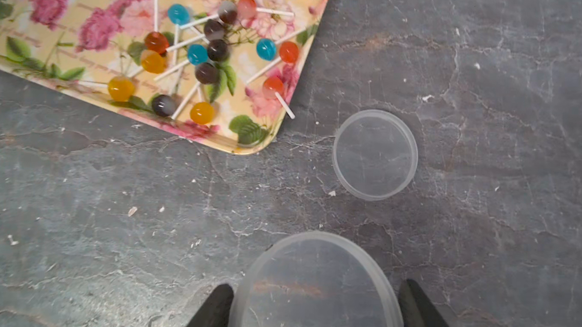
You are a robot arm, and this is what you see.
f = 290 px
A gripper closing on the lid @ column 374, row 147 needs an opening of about 0.06 m.
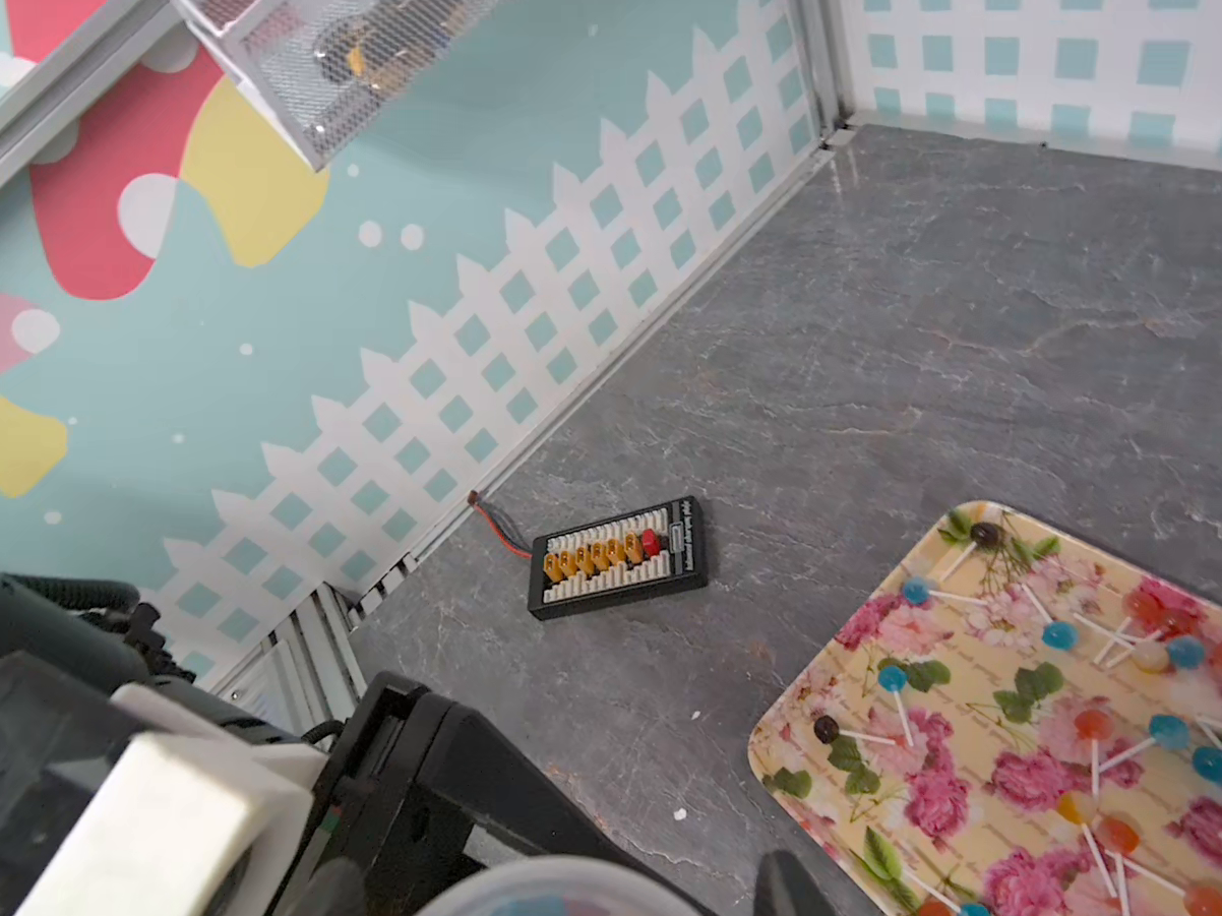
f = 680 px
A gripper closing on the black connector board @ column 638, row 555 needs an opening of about 0.07 m.
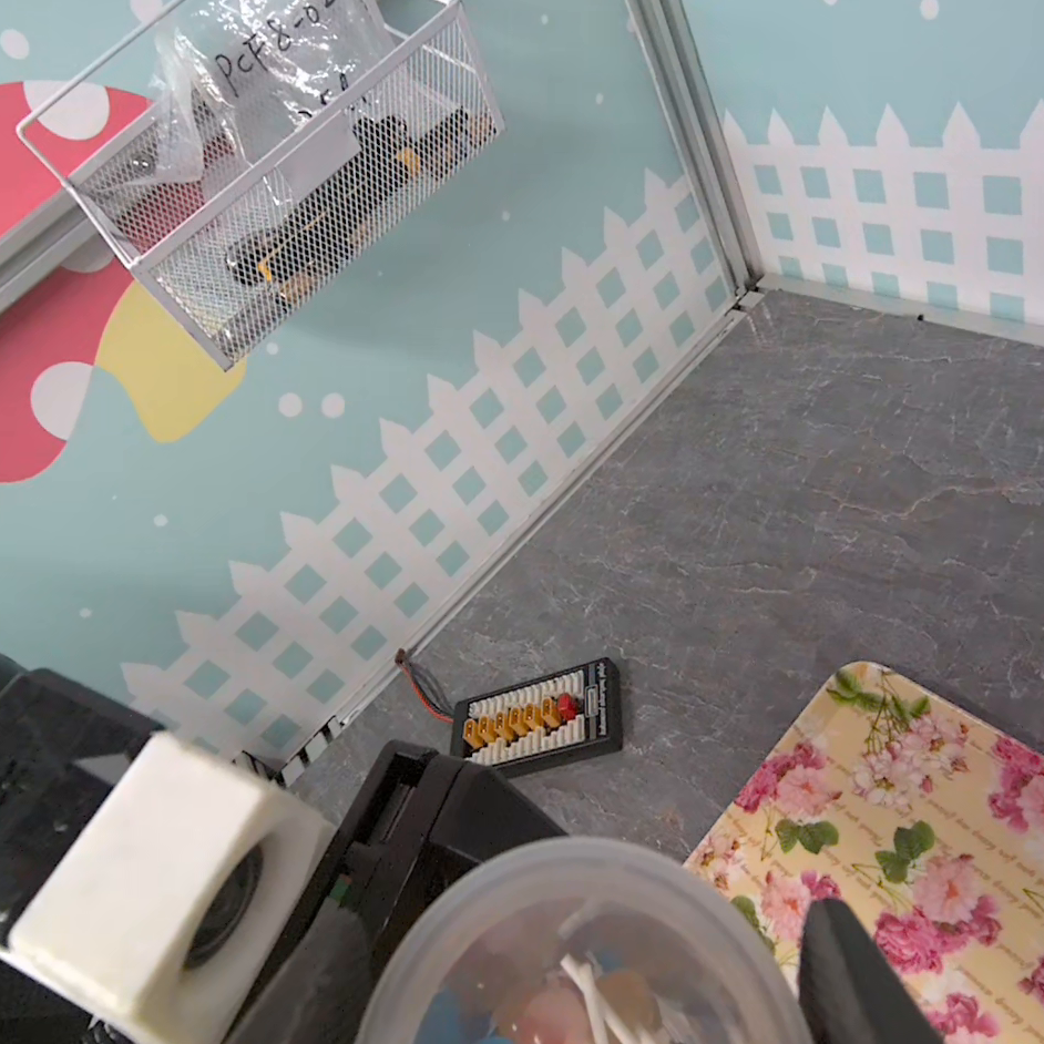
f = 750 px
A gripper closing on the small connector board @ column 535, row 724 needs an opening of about 0.07 m.
